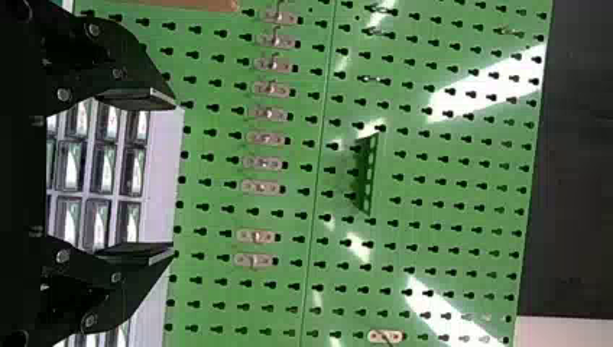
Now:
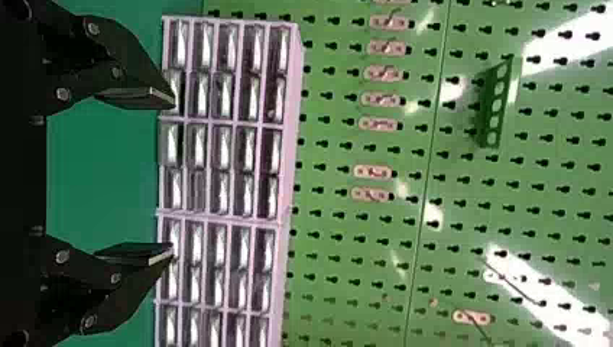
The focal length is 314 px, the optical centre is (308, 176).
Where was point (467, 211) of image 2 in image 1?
[350, 273]
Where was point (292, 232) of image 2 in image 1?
[171, 302]
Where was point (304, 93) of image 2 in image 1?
[185, 153]
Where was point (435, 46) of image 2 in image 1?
[315, 114]
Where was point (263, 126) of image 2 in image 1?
[118, 198]
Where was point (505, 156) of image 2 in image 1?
[382, 219]
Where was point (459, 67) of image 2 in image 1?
[337, 134]
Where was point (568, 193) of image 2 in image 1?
[438, 252]
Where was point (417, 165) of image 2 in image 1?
[300, 228]
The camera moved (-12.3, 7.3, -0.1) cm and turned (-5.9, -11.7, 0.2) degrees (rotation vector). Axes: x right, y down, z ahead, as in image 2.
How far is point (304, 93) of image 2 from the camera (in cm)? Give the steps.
Match in image 1: (185, 153)
Lens distortion: small
Corrected for the turn = (185, 153) rotated by (5.9, 11.7, -0.2) degrees = (253, 123)
Parallax in x = 253 - 304 = -51 px
Pixels from centre = 253 - 308 = -55 px
Depth = (focal length × move right - pixels from centre × move ahead) / parallax = (314 × (-12.3) - (-55) × (-0.1)) / (-51) = (-3862.2 - 5.5) / (-51) = -3867.7 / (-51) = 75.8 cm
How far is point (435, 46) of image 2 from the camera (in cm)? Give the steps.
Match in image 1: (315, 114)
Lens distortion: small
Corrected for the turn = (315, 114) rotated by (5.9, 11.7, -0.2) degrees = (381, 77)
Parallax in x = 381 - 435 = -54 px
Pixels from centre = 381 - 308 = 73 px
Depth = (focal length × move right - pixels from centre × move ahead) / parallax = (314 × (-12.3) - 73 × (-0.1)) / (-54) = (-3862.2 - (-7.3)) / (-54) = -3854.9 / (-54) = 71.4 cm
